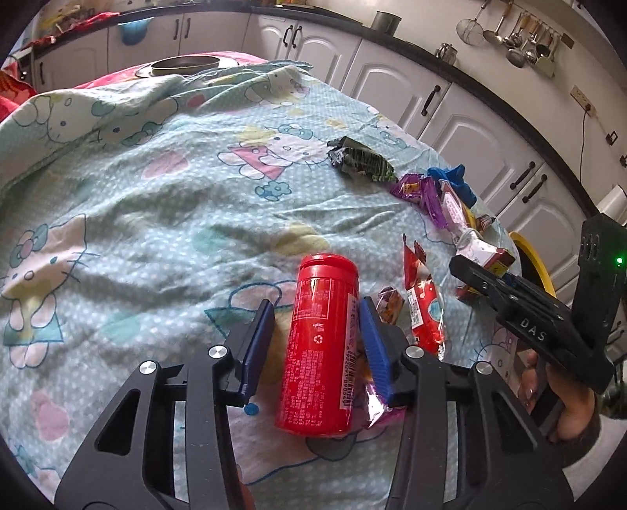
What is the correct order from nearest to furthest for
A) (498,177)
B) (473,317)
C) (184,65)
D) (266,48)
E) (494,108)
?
(473,317), (184,65), (494,108), (498,177), (266,48)

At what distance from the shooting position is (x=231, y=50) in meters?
1.008

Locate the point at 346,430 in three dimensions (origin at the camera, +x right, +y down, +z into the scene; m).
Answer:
(0.014, 0.074, 0.079)

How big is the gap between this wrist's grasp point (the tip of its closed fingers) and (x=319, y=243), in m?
0.046

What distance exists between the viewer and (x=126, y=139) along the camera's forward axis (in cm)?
15.4

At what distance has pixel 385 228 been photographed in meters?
0.192

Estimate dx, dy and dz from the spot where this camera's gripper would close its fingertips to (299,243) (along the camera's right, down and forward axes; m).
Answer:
(-0.008, -0.039, 0.020)

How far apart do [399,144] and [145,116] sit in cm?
32.3

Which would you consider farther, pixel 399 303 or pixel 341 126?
pixel 341 126

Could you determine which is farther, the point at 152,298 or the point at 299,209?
the point at 299,209

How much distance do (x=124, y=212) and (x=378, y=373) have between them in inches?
6.59

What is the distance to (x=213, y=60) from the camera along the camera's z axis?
0.321 m

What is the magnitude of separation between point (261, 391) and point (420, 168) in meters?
0.311

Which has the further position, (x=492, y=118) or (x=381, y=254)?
(x=492, y=118)

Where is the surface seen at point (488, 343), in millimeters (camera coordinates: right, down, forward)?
(152, 81, 157)

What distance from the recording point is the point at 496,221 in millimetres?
301

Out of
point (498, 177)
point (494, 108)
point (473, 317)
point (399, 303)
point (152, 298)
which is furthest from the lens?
point (498, 177)

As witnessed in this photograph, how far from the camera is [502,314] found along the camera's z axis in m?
0.112

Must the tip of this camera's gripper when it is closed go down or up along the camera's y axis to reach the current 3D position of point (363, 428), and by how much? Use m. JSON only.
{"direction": "down", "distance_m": 0.058}

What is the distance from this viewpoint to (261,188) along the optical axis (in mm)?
169

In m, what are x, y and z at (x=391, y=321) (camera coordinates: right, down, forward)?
(0.048, 0.044, 0.139)

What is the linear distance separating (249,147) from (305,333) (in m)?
0.167

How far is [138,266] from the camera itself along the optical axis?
0.108m

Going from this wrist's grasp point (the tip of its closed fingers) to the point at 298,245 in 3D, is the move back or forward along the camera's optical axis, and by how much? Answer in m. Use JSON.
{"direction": "forward", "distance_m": 0.019}

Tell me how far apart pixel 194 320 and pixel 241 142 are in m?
0.161

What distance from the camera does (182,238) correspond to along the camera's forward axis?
0.128m

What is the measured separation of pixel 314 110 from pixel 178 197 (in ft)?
0.770
